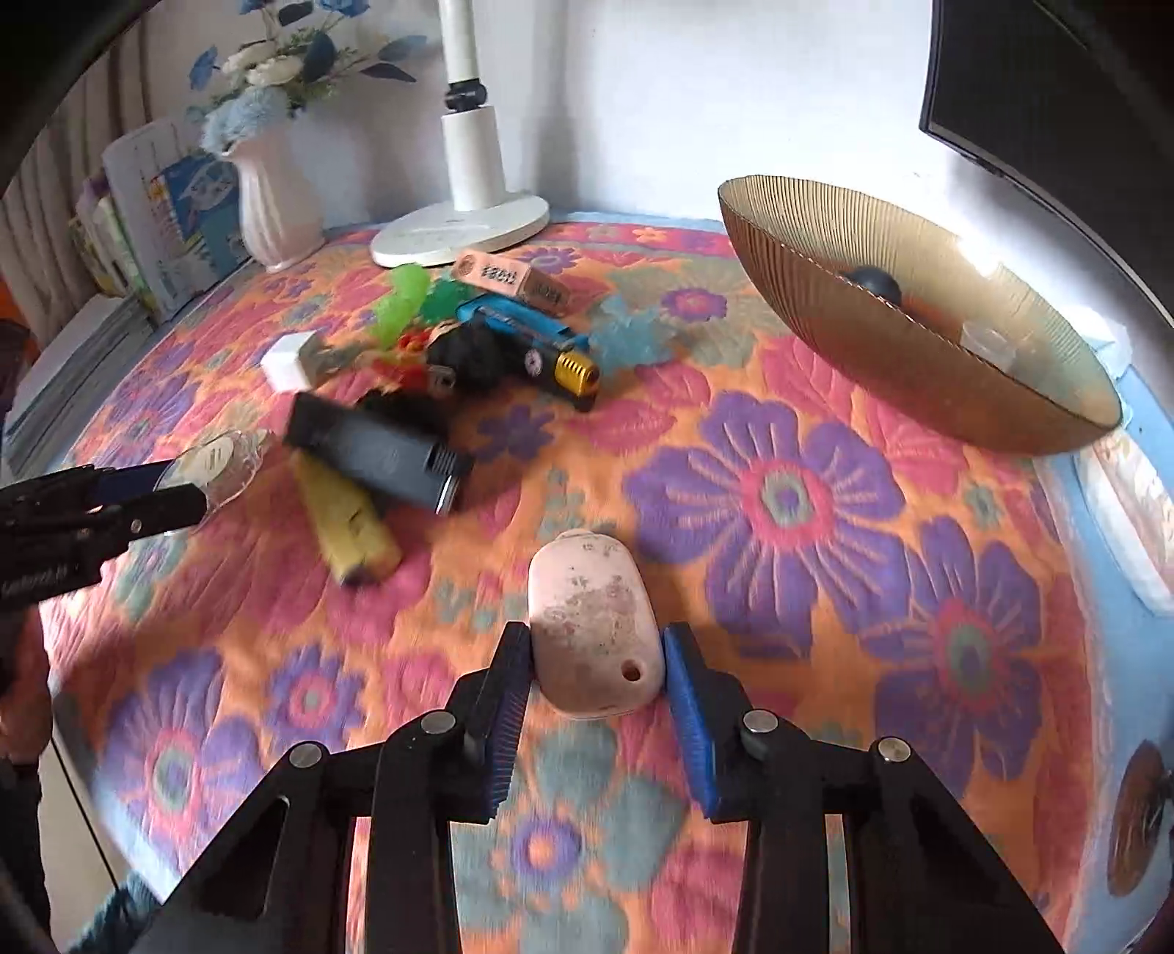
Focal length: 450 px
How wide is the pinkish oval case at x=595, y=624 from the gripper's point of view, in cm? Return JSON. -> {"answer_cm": 3.3}
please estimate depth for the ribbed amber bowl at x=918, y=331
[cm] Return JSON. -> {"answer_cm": 11.0}
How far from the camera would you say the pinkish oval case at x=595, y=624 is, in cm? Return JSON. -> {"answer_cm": 11.6}
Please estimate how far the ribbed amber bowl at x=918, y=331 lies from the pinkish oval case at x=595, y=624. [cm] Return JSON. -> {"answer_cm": 13.8}
